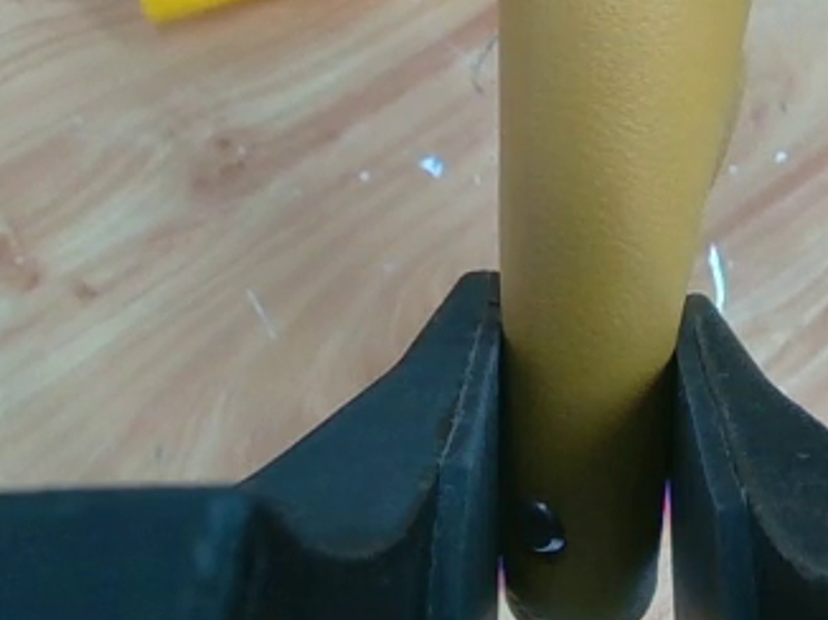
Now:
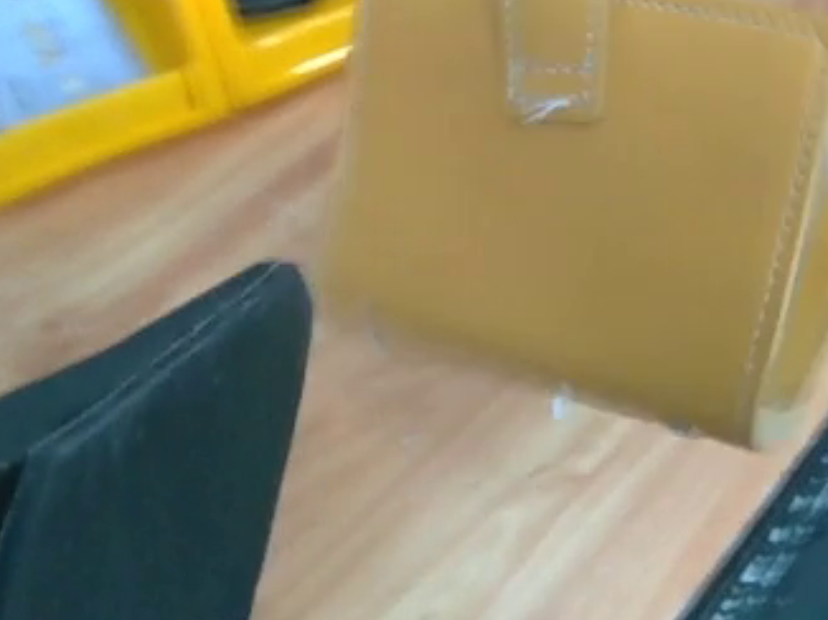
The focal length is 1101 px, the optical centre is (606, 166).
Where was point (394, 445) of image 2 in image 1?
hidden
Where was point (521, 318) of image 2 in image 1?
moved
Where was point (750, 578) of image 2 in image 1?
out of view
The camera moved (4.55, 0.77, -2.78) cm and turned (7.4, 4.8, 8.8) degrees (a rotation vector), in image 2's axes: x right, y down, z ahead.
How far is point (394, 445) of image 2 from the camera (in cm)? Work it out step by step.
Match in image 1: hidden, so can't triangulate
Depth ≈ 47.9 cm
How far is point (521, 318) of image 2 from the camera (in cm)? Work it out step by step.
Match in image 1: it moved, so can't triangulate
Depth ≈ 20.7 cm
